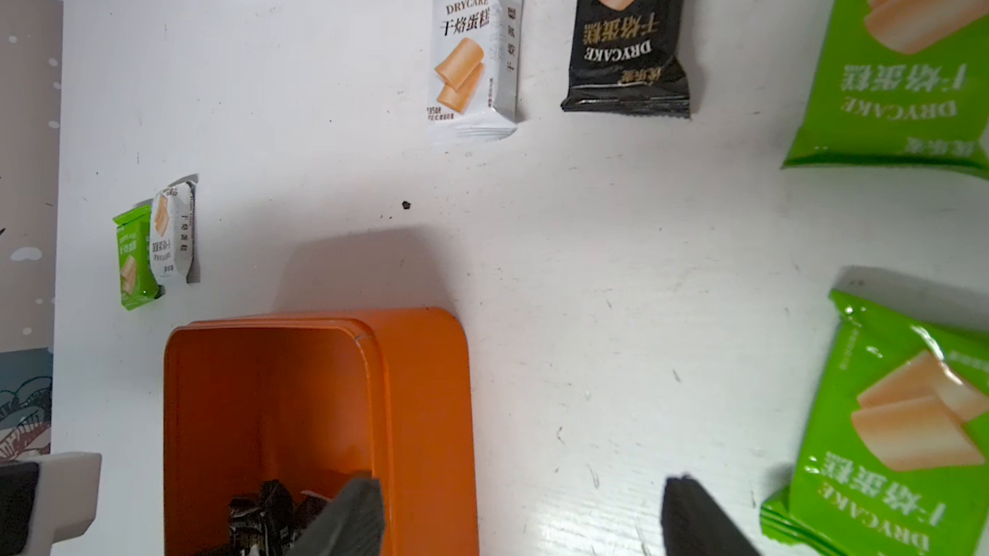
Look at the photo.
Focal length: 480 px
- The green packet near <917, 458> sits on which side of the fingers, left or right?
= right
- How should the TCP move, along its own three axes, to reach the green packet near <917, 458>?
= Right: 11.2 cm, then down: 2.5 cm, then forward: 3.1 cm
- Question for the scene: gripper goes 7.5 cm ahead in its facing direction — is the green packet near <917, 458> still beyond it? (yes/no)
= No
